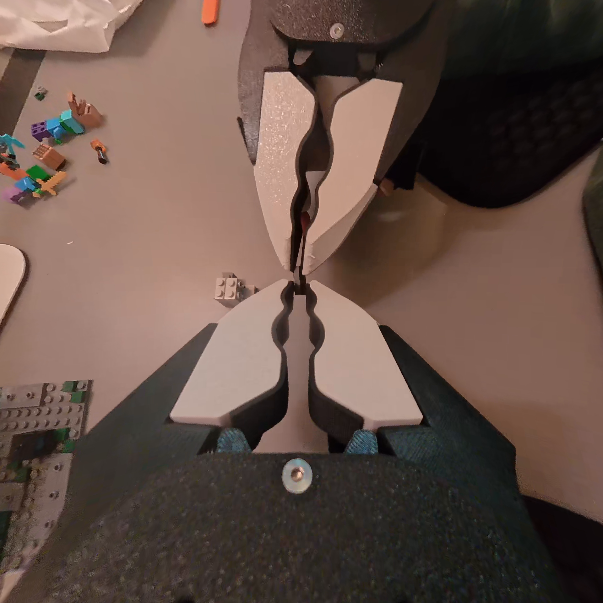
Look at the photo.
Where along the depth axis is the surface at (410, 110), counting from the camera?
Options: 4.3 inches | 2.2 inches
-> 4.3 inches
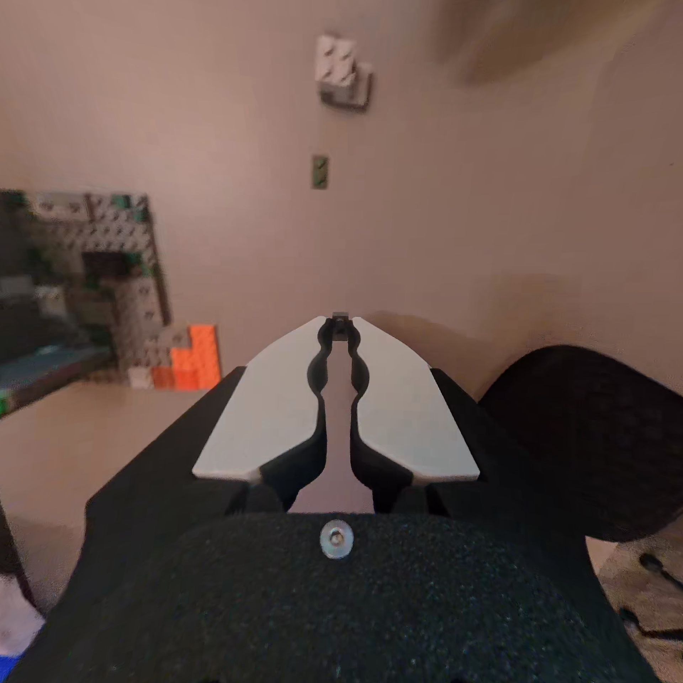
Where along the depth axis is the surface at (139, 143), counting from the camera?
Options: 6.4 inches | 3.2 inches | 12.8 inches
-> 6.4 inches
